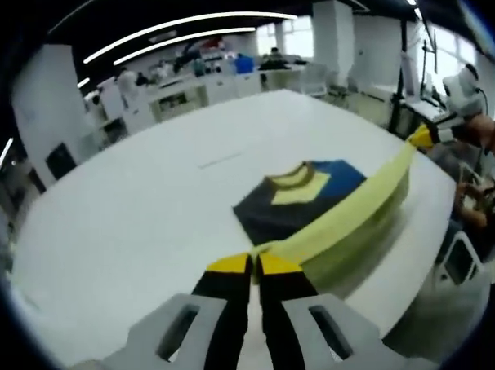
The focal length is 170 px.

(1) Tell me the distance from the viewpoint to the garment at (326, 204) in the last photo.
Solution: ~0.33 m.
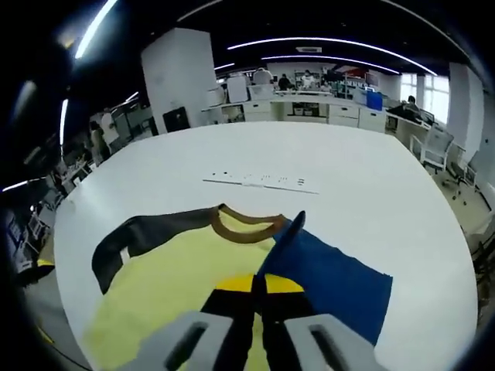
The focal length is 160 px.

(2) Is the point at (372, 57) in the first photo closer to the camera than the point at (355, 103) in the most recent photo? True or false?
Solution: False.
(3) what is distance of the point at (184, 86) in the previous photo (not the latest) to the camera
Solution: ~1.99 m.
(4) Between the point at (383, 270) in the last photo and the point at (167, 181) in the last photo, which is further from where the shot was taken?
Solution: The point at (167, 181) in the last photo.
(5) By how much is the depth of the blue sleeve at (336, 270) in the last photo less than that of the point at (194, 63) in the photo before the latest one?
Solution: 4.38 m.
